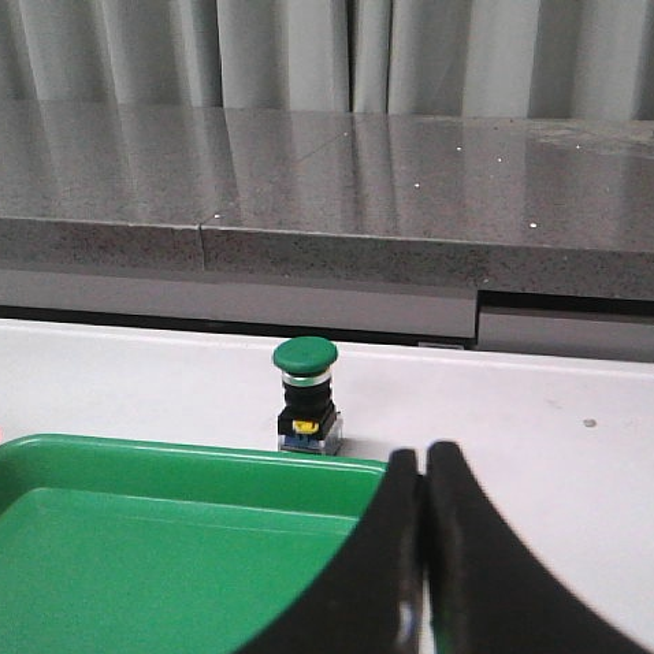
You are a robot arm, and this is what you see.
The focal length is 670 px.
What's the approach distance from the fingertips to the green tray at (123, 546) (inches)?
7.5 inches
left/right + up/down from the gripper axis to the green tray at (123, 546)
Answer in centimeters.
15.9 centimeters to the left, 16.9 centimeters down
